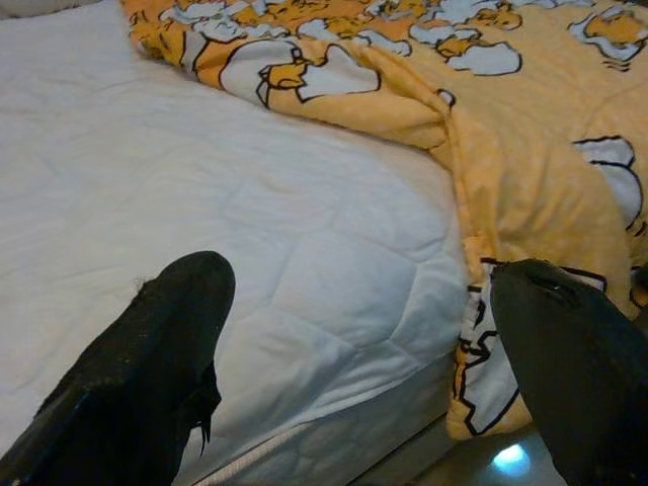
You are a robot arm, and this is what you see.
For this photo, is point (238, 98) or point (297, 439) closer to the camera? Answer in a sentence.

The closer one is point (297, 439).

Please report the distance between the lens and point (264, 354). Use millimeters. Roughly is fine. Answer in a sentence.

Point (264, 354) sits about 349 mm away.

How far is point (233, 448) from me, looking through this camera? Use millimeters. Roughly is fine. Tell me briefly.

Depth: 347 mm.

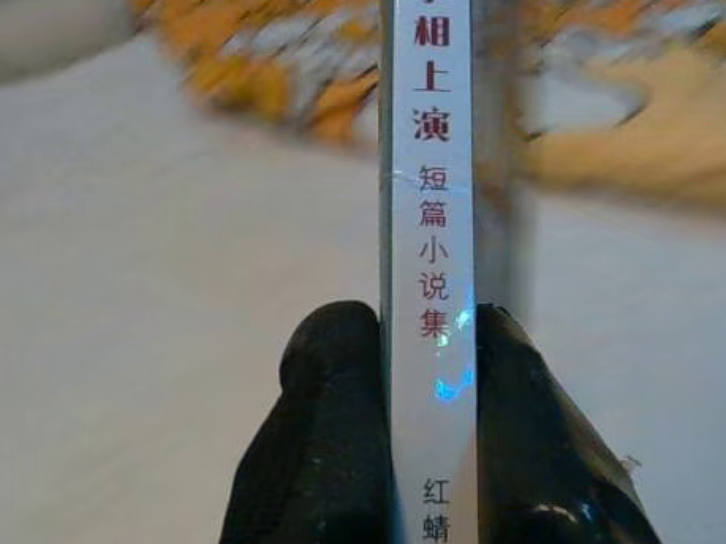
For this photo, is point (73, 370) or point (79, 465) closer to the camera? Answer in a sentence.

The closer one is point (79, 465).

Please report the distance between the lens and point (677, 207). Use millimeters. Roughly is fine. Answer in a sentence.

Point (677, 207) sits about 457 mm away.

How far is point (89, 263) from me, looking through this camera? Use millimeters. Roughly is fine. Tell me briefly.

Depth: 562 mm.

